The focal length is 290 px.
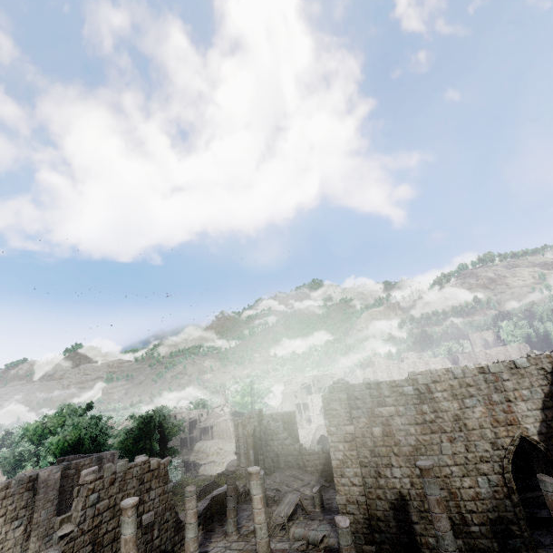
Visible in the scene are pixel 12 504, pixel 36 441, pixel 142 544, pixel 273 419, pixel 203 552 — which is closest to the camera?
pixel 142 544

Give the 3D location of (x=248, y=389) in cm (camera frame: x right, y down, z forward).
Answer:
(-714, 2943, 7442)

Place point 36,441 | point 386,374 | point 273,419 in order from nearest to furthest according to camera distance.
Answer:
point 273,419 → point 36,441 → point 386,374

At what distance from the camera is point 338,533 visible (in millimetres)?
10796

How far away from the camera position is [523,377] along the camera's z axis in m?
12.4

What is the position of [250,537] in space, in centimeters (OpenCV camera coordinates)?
(-140, 1412, 1551)

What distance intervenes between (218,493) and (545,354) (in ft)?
66.3

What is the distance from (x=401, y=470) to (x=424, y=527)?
83.3 inches

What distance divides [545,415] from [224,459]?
199 ft

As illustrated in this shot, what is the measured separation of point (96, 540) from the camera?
11.6m

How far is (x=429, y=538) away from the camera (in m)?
12.0

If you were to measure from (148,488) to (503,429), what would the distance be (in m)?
16.6

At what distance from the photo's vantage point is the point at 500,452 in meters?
12.0

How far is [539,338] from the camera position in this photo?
60.2 m

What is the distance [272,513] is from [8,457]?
36697 mm

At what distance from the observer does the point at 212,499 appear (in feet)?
59.8

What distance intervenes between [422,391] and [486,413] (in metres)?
2.54

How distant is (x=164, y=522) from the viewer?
48.0 ft

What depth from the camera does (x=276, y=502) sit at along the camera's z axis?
65.0ft

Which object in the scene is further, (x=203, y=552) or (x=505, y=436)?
(x=203, y=552)

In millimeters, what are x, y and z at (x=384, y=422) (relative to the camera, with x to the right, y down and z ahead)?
(5159, 7005, 13789)

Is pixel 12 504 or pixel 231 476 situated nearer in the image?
pixel 231 476

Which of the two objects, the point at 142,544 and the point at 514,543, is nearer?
the point at 514,543
